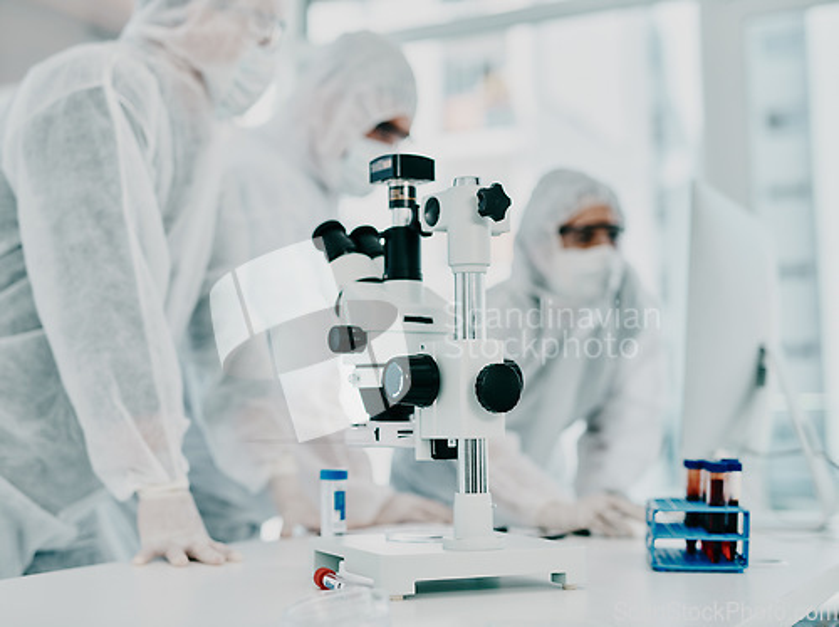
<question>Figure out whether the spot at (470, 488) or the latex glove at (591, 517) is nearer the camera. Use a full sentence.</question>
<answer>For the latex glove at (591, 517) versus the spot at (470, 488), closer to the camera is the spot at (470, 488).</answer>
<question>Need depth of the blood sample tube at (732, 502) from the camera. Use a full sentence.</question>
<answer>From the lens, the blood sample tube at (732, 502) is about 1.67m away.</answer>
<question>Say the depth of the microscope. Use a full sentence.</question>
<answer>From the viewpoint of this photo, the microscope is 1.46m away.</answer>
